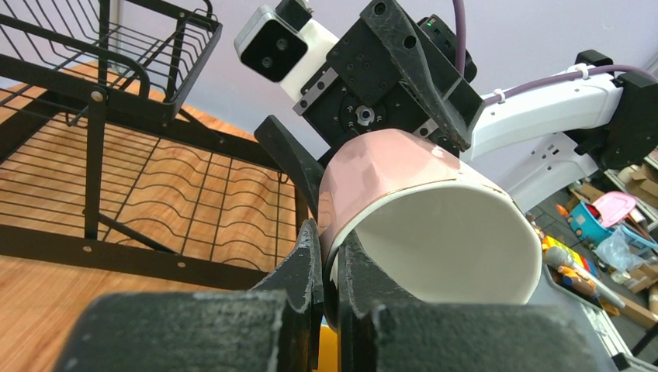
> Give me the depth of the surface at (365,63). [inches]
9 in
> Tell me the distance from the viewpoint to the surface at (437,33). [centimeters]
29 cm
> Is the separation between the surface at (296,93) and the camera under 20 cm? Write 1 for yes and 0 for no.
0
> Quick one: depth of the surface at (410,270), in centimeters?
16 cm
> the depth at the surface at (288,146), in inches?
10 in
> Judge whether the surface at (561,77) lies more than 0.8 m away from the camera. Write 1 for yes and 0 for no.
0
